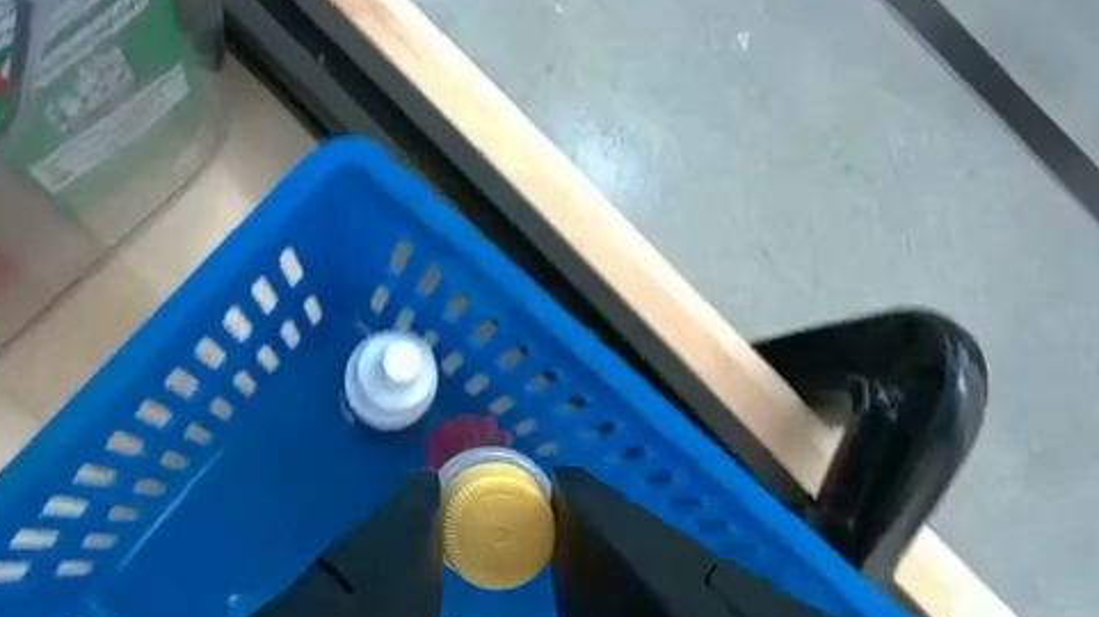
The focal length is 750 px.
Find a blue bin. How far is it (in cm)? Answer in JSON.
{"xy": [147, 590], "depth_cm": 16.1}
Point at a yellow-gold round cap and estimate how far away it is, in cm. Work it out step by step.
Pixel: (496, 524)
Edges: (496, 460), (496, 588)
Apparent span = 588 − 460 = 128 px
Actual span ≈ 1.7 cm
Distance from the camera = focal length × actual span ÷ apparent span = 750 × 1.7 ÷ 128 = 10.0 cm
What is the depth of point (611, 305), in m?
0.17
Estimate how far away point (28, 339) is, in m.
0.17
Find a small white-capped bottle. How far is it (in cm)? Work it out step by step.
Pixel: (389, 382)
Edges: (343, 380), (437, 380)
Apparent span = 437 − 343 = 94 px
Actual span ≈ 2.0 cm
Distance from the camera = focal length × actual span ÷ apparent span = 750 × 2.0 ÷ 94 = 16.0 cm
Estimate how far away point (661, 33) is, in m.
1.18
